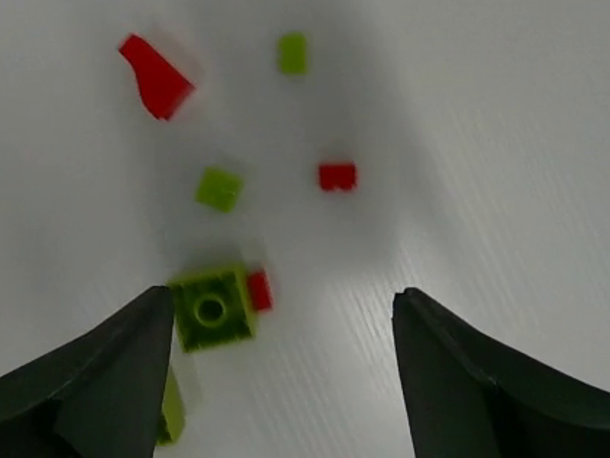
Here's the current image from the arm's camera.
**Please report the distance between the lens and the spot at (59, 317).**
261 mm

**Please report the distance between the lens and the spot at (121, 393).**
103 mm

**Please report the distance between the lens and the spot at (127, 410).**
108 mm

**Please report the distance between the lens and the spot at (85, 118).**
248 mm

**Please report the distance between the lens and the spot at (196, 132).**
248 mm

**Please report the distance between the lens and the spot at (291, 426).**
267 mm

